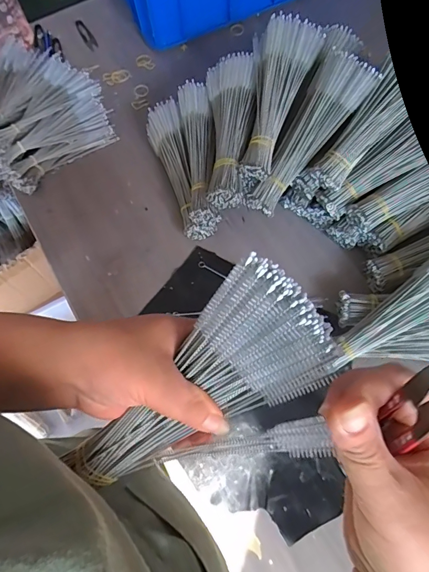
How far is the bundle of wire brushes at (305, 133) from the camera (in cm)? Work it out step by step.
Edge pixels: (360, 60), (246, 204)
Actual size: about 27.0 cm
Size in pixels = sqrt((360 - 246)^2 + (204 - 60)^2) = 184 px
Focal length: about 400 px
Distance from the camera = focal length * actual size / size in pixels = 400 * 27.0 / 184 = 58.7 cm
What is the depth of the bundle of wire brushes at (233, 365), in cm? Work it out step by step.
Edge pixels: (283, 270), (90, 483)
Actual size: about 18.8 cm
Size in pixels = sqrt((283 - 90)^2 + (483 - 270)^2) = 287 px
Distance from the camera = focal length * actual size / size in pixels = 400 * 18.8 / 287 = 26.2 cm
